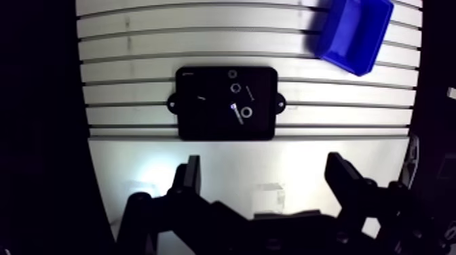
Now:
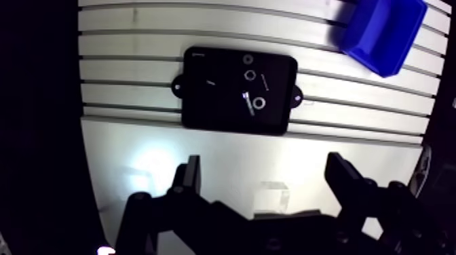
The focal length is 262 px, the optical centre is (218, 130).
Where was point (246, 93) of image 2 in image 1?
[234, 105]
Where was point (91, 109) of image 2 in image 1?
[97, 130]
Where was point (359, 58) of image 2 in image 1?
[334, 61]
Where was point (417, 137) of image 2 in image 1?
[403, 128]
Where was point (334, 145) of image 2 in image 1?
[321, 144]
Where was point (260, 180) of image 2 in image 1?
[256, 183]
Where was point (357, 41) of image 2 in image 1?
[328, 46]
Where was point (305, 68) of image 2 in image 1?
[285, 76]
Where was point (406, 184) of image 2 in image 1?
[398, 175]
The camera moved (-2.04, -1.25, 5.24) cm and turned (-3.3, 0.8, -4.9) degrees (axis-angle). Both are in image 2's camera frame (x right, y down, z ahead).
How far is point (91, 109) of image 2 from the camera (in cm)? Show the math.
Same point in image 1: (97, 130)
Lens distortion: too large to triangulate
Depth by eye ≈ 50.0 cm
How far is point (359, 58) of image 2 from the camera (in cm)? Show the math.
Same point in image 1: (334, 61)
Lens distortion: too large to triangulate
Depth by eye ≈ 40.5 cm
